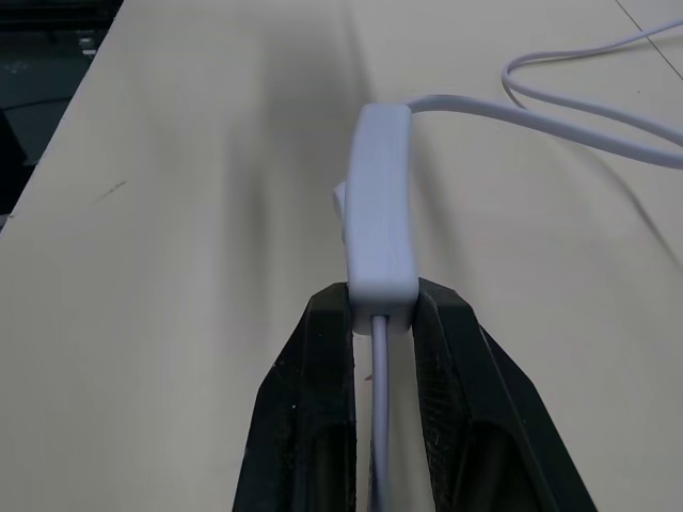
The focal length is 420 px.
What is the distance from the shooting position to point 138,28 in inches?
11.48

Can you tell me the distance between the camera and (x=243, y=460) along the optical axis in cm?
5.8

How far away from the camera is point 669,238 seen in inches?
8.34

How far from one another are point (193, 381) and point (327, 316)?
0.316ft

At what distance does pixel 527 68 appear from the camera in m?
0.285

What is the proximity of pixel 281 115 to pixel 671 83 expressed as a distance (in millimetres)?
270

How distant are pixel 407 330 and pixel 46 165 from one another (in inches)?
8.13

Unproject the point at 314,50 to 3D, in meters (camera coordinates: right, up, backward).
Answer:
(-0.014, 0.139, -0.283)

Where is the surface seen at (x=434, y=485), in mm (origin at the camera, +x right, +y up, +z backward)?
(18, -41, -74)

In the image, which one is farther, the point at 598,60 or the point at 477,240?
the point at 598,60

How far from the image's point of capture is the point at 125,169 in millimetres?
211

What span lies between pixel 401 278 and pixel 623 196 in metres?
0.202

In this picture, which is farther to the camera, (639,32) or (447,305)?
(639,32)

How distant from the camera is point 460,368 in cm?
6.6

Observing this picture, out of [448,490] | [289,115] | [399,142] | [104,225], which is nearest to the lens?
[448,490]

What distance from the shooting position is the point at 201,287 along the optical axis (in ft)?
0.570

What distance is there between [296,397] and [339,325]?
1.5cm

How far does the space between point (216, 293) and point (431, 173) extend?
4.91 inches

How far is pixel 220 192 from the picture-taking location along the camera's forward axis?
0.670ft

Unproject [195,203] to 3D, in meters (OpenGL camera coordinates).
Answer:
(-0.066, 0.025, -0.200)

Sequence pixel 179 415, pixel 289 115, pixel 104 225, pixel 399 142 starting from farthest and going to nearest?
1. pixel 289 115
2. pixel 104 225
3. pixel 179 415
4. pixel 399 142

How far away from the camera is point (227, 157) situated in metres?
0.219

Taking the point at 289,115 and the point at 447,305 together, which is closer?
the point at 447,305
